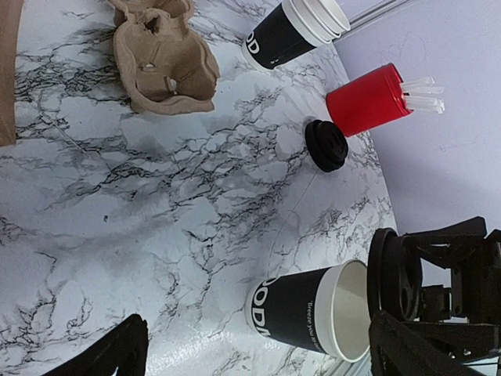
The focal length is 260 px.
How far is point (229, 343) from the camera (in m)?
0.23
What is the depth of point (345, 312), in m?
0.20
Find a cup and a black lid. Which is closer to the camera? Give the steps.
Cup: at (314, 309), depth ≈ 17.9 cm
Black lid: at (326, 140), depth ≈ 39.9 cm
Comparison: 17.9 < 39.9
Answer: cup
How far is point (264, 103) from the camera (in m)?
0.36
